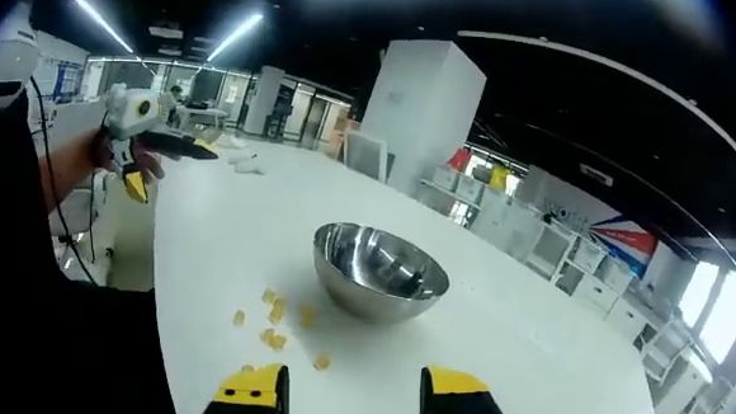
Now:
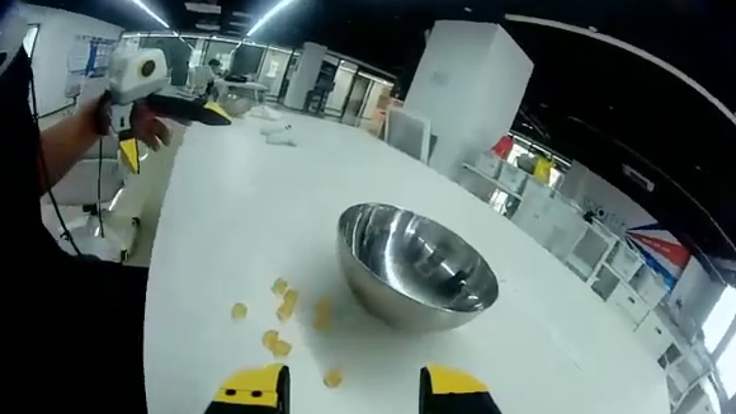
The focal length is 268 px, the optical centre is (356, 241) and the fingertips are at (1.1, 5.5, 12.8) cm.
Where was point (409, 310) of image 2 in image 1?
[378, 304]
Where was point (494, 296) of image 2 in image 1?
[445, 287]
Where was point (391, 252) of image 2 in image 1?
[357, 262]
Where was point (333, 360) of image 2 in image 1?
[320, 351]
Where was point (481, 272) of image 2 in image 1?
[433, 271]
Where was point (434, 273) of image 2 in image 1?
[395, 276]
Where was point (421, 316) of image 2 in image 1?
[388, 308]
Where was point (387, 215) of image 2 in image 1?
[351, 231]
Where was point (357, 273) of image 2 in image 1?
[333, 279]
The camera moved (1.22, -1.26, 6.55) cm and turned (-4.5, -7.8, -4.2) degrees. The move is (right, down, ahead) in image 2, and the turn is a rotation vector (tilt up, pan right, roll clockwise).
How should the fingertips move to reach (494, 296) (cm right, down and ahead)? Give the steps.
Same point in image 1: (445, 287)
Lens distortion: too large to triangulate
Depth ~ 26.0 cm
Right of the camera ~ 15.0 cm
Down from the camera ~ 6.0 cm
From the fingertips = (right, down, depth) - fingertips = (15.0, 6.0, 26.0) - (1.1, 5.5, 12.8) = (13.9, 0.5, 13.2) cm
Between the fingers? no
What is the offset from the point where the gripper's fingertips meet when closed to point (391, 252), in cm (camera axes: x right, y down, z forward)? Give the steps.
Same point in image 1: (357, 262)
Lens distortion: small
Corrected for the turn = (357, 262) rotated by (4.5, 7.8, 4.2) degrees = (393, 242)
Parallax in y = 242 - 252 = -10 px
Pixels from centre = 242 - 241 = 1 px
Depth = (focal length * move down - pixels from centre * move ahead) / parallax = (268 * (-1.26) - 1 * 6.55) / (-10) = (-337.68 - 6.55) / (-10) = -344.23 / (-10) = 34.4 cm
Right of the camera = (x - centre x) * depth / focal length = (391 - 356) * 34.4 / 268 = 4.5 cm
Down from the camera = (y - centre y) * depth / focal length = (252 - 241) * 34.4 / 268 = 1.4 cm
From the fingertips = (right, down, depth) - fingertips = (4.5, 1.4, 34.4) - (1.1, 5.5, 12.8) = (3.4, -4.1, 21.6) cm
Between the fingers? no
